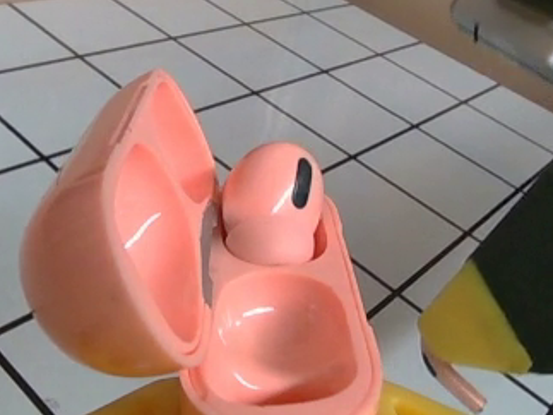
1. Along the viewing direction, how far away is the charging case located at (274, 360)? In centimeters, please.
7.8
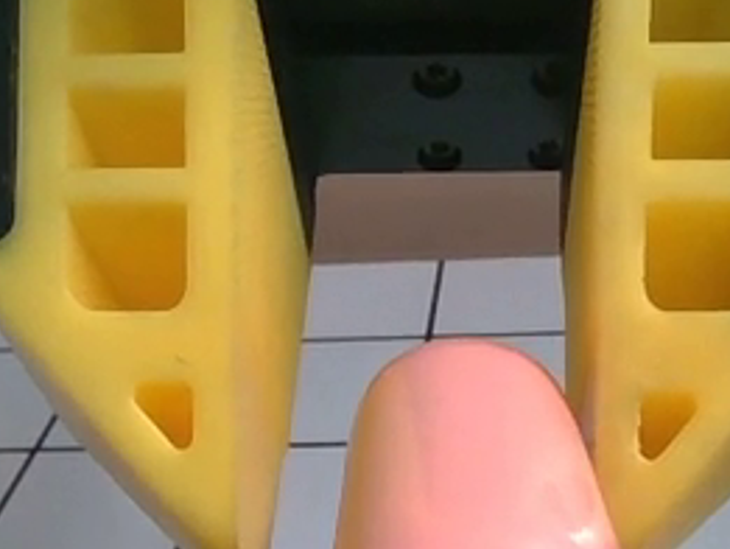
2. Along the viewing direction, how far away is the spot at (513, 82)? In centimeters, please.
15.3
